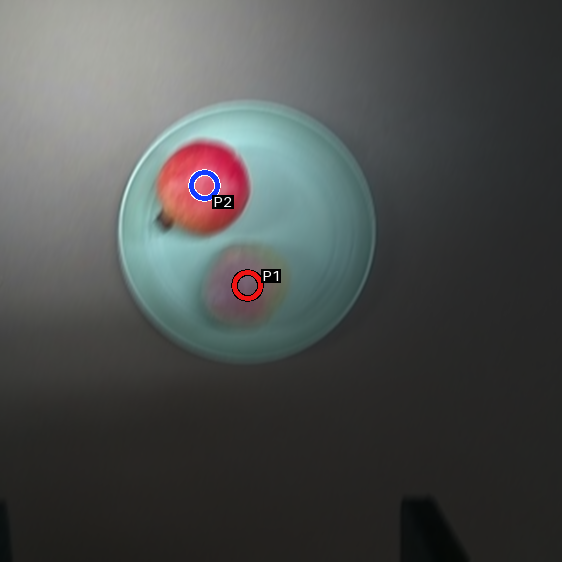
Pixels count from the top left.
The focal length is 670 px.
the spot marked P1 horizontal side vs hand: Right.
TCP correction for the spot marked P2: 2.2 cm to the left; 8.5 cm up.
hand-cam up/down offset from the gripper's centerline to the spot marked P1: 0.4 cm up.
